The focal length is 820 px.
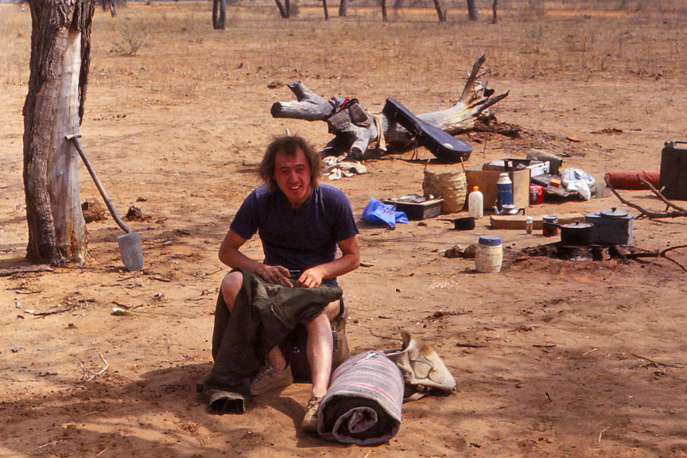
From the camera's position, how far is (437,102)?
12.8 meters

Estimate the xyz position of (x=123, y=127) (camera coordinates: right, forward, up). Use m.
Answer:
(-2.98, 11.14, 1.37)

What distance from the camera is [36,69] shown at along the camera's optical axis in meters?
5.45

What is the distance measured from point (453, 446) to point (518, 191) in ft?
14.7

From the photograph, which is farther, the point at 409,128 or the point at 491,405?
the point at 409,128

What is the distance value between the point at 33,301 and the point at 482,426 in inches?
118

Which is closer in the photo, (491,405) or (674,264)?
(491,405)

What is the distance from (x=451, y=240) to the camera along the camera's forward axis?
6540 mm

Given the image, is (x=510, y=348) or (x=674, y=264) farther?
(x=674, y=264)

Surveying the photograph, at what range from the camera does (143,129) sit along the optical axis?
1095cm

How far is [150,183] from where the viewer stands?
8.55 meters

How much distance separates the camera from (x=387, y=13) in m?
46.1

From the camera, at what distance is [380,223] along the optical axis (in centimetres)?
702

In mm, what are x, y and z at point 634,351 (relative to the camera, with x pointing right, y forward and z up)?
(1434, 4050, -602)

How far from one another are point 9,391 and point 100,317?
1.06 m

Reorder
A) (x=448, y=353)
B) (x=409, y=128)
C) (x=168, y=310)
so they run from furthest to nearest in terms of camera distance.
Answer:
(x=409, y=128)
(x=168, y=310)
(x=448, y=353)

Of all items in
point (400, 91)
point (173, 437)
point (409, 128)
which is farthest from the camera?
point (400, 91)

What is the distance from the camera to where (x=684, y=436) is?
315 centimetres

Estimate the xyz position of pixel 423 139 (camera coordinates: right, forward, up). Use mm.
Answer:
(935, 9581, 1046)

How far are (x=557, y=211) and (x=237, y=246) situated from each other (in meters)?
4.26

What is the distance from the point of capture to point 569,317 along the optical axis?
4.62m

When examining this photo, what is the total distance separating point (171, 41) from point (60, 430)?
72.5 feet

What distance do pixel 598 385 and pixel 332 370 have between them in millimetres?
1185
